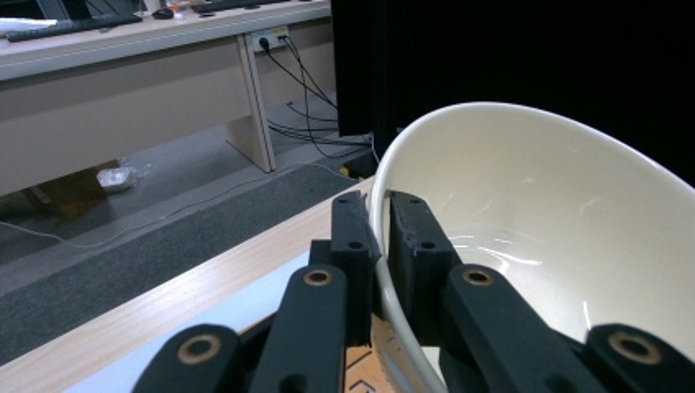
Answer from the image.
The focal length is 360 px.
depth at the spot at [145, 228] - 1.5 metres
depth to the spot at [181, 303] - 0.4 metres
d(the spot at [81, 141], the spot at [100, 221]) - 0.4 metres
